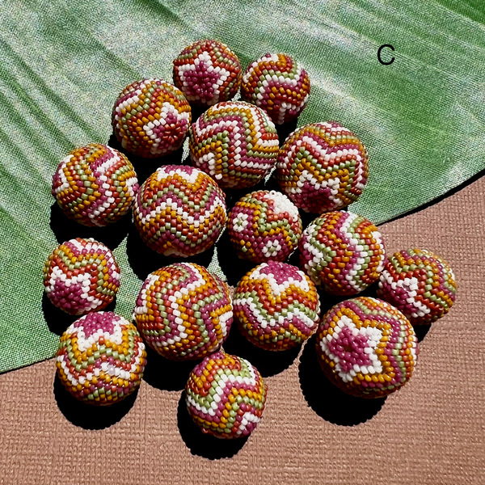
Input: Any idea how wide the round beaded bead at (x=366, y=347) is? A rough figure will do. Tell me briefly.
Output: About 23 mm across.
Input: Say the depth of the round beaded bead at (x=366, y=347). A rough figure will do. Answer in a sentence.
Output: It's about 185 mm away.
